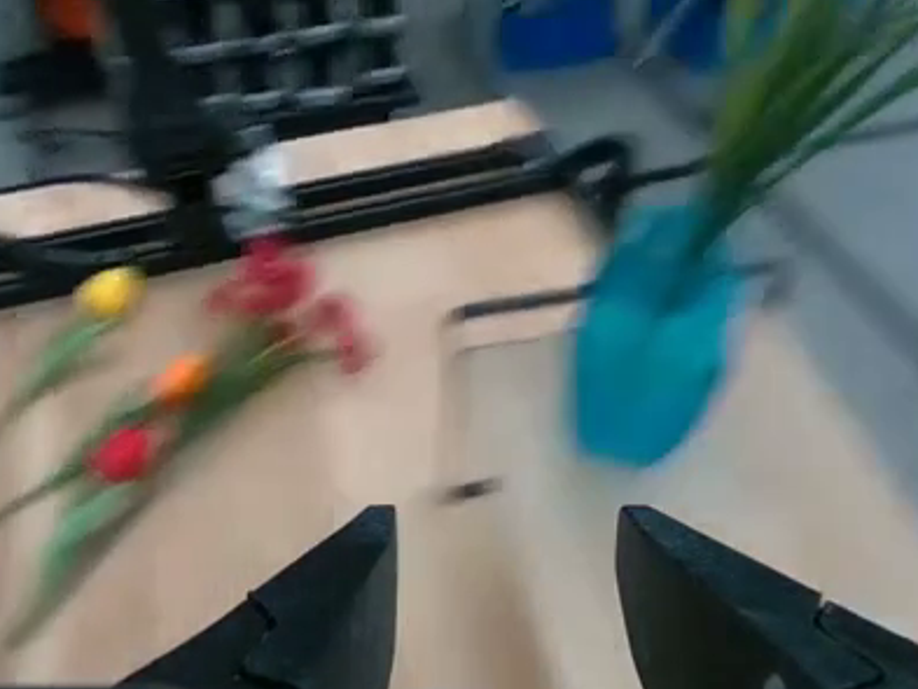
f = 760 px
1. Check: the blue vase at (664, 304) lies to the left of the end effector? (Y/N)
N
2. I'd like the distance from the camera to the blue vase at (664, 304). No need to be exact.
~313 mm
